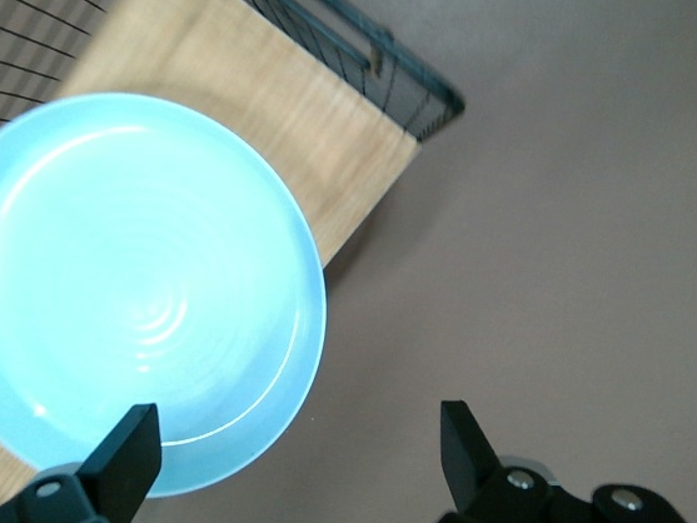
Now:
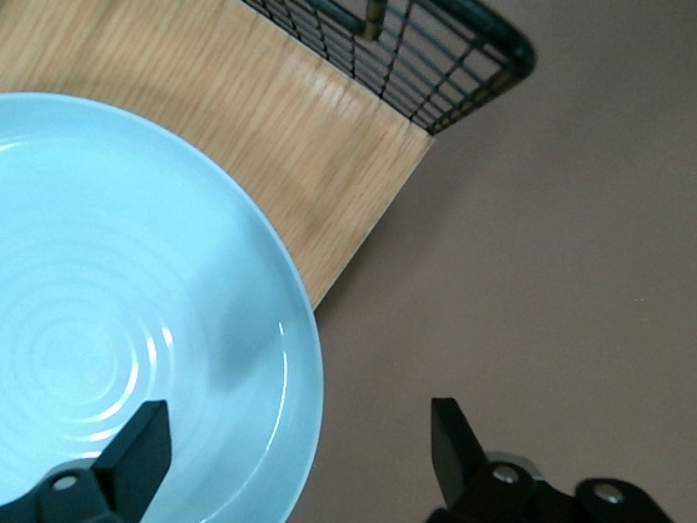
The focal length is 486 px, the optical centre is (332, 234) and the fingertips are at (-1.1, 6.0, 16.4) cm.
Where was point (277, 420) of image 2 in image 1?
[280, 368]
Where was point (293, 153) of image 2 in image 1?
[315, 149]
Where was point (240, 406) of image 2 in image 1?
[258, 349]
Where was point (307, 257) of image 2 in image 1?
[320, 228]
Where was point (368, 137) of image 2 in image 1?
[371, 140]
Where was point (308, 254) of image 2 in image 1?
[321, 226]
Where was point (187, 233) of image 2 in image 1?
[232, 205]
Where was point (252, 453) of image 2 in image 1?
[257, 390]
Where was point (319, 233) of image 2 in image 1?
[330, 210]
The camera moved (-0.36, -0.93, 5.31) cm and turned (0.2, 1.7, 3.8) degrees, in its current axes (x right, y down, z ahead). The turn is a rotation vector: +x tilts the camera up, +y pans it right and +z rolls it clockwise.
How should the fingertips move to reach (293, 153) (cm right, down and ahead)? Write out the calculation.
Same point in image 1: (315, 149)
Lens distortion: small
Corrected for the turn = (315, 149) rotated by (-0.2, -1.7, -3.8) degrees = (295, 152)
Disparity in x = 295 − 293 = 2 px, too small to triangulate
Depth ≈ 16.5 cm
Right of the camera = (x − centre x) × depth ÷ focal length = (293 − 332) × 16.5 ÷ 486 = -1.3 cm
Down from the camera = (y − centre y) × depth ÷ focal length = (153 − 234) × 16.5 ÷ 486 = -2.8 cm
Offset = (right, down, depth) − fingertips = (-1.3, -2.8, 16.5) − (-1.1, 6.0, 16.4) = (-0.2, -8.8, 0.1) cm
Between the fingers? no
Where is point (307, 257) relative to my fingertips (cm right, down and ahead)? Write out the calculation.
Same point in image 1: (320, 228)
Lens distortion: small
Corrected for the turn = (320, 228) rotated by (-0.2, -1.7, -3.8) degrees = (305, 231)
Disparity in y = 231 − 257 = -26 px
Pixels from centre = 231 − 234 = -3 px
Depth = (focal length × move down − pixels from centre × move ahead) ÷ disparity = (486 × (-0.93) − (-3) × 5.31) ÷ (-26) = (-451.98 − (-15.93)) ÷ (-26) = -436.05 ÷ (-26) = 16.8 cm
Right of the camera = (x − centre x) × depth ÷ focal length = (307 − 332) × 16.8 ÷ 486 = -0.9 cm
Down from the camera = (y − centre y) × depth ÷ focal length = (257 − 234) × 16.8 ÷ 486 = 0.8 cm
Offset = (right, down, depth) − fingertips = (-0.9, 0.8, 16.8) − (-1.1, 6.0, 16.4) = (0.2, -5.2, 0.4) cm
Between the fingers? no
